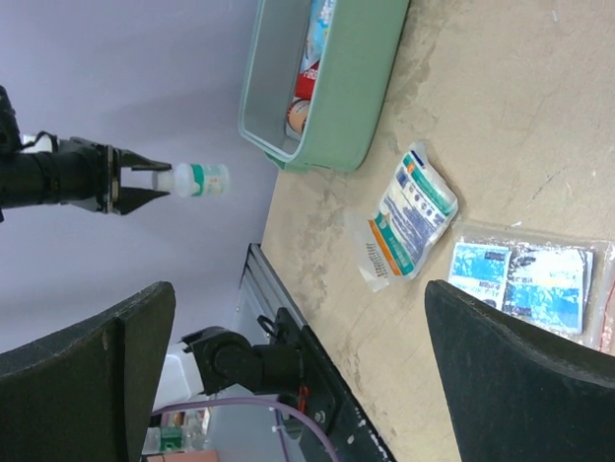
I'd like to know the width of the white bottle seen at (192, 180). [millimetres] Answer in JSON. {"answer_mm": 41}
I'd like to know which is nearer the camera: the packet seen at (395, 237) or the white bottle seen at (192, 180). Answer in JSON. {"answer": "packet"}
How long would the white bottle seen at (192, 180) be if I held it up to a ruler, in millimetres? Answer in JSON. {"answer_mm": 100}
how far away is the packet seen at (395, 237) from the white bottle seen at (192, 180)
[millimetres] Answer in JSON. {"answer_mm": 282}
